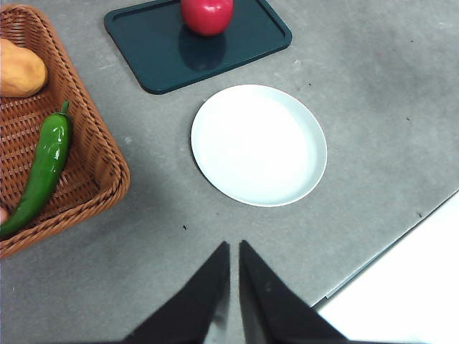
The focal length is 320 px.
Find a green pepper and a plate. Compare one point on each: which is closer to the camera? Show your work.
Green pepper: at (53, 145), depth ≈ 35.6 cm
Plate: at (259, 145), depth ≈ 45.0 cm
Compare the depths: 35.6 < 45.0
Answer: green pepper
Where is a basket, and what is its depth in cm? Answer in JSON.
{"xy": [95, 177], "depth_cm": 37.6}
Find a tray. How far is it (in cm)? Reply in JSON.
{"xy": [168, 57], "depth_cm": 48.3}
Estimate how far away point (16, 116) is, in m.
0.40
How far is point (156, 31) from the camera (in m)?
0.50
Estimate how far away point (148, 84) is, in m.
0.45
